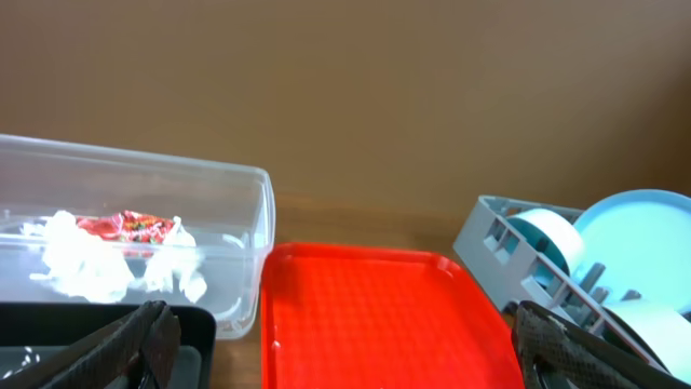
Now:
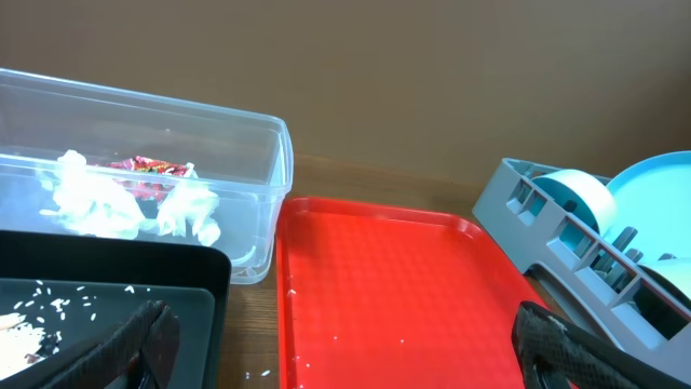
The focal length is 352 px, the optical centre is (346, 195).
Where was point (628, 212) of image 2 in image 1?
[598, 247]
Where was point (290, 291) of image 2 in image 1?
[274, 343]
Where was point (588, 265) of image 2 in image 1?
[559, 303]
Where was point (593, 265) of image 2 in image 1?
[566, 301]
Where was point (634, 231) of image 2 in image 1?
[602, 267]
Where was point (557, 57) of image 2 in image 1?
[527, 98]
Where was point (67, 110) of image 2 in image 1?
[58, 170]
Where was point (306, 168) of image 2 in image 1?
[291, 209]
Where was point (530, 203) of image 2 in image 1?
[505, 241]
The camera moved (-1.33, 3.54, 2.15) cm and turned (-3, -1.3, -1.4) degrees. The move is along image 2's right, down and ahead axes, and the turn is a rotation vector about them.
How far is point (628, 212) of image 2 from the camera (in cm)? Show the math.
In image 1: (598, 247)
Lens distortion: small
Corrected for the turn = (598, 247) rotated by (3, 1.3, 1.4) degrees = (607, 235)
Disparity in y = 235 - 212 = 23 px
Pixels from centre = 235 - 195 = 40 px
Depth = (focal length * move down - pixels from centre * move ahead) / disparity = (352 * 3.54 - 40 * 2.15) / 23 = (1246.08 - 86) / 23 = 1160.08 / 23 = 50.4 cm
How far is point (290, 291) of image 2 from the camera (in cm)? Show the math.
In image 1: (274, 343)
Lens distortion: small
Corrected for the turn = (274, 343) rotated by (3, 1.3, 1.4) degrees = (280, 320)
Disparity in y = 320 - 291 = 29 px
Pixels from centre = 320 - 195 = 125 px
Depth = (focal length * move down - pixels from centre * move ahead) / disparity = (352 * 3.54 - 125 * 2.15) / 29 = (1246.08 - 268.75) / 29 = 977.33 / 29 = 33.7 cm
